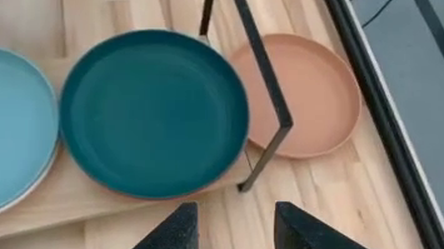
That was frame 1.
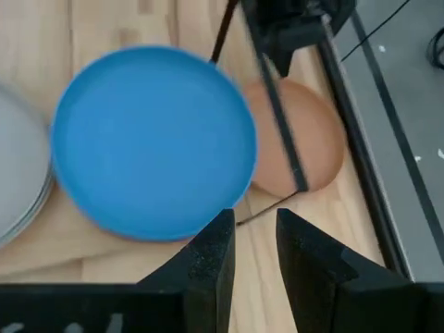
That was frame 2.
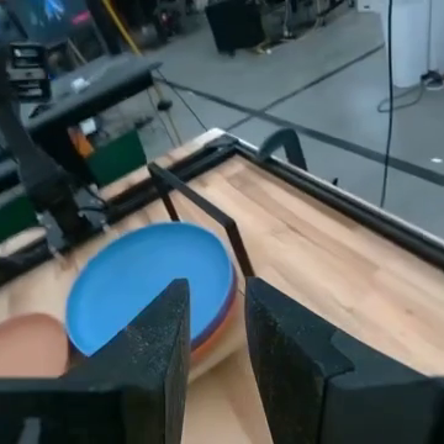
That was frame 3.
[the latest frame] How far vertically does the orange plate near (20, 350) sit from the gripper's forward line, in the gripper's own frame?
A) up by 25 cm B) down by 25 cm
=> B
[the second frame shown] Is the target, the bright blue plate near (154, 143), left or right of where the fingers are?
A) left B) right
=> A
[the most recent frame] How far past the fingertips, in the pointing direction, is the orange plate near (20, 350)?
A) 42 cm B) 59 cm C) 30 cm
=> C
